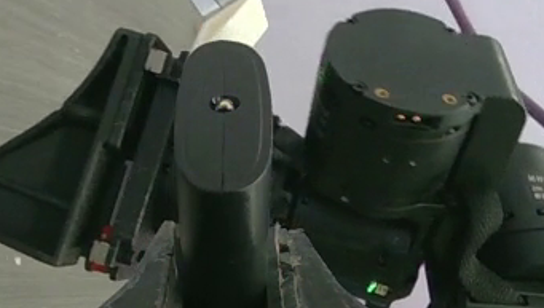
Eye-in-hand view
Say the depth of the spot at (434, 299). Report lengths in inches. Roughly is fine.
11

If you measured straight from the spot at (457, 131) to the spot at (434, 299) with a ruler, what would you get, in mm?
92

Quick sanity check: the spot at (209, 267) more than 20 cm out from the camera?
No.

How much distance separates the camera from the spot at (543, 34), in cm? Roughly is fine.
88

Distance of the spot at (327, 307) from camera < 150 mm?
Yes.

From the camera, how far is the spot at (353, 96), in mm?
218

